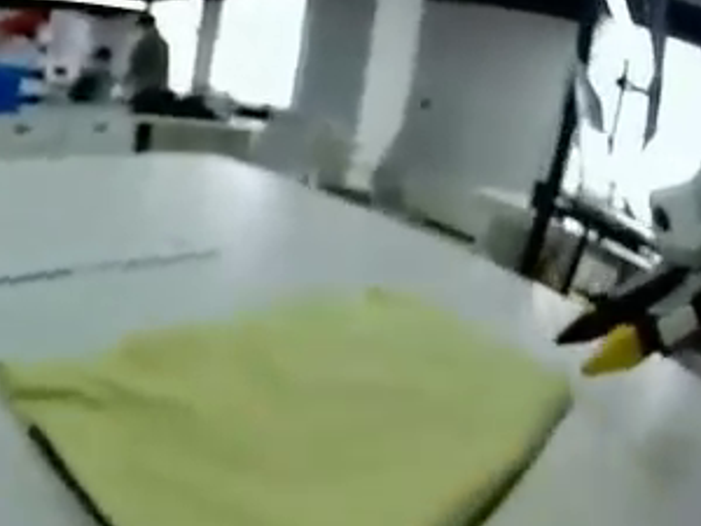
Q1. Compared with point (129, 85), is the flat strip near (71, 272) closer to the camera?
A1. Yes

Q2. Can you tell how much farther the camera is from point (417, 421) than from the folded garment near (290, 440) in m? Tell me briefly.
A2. Point (417, 421) sits 0.05 m further back.

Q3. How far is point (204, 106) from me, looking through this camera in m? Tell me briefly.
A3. I'd say 2.85 m.

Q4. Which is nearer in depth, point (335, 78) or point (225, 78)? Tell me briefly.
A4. Point (335, 78).

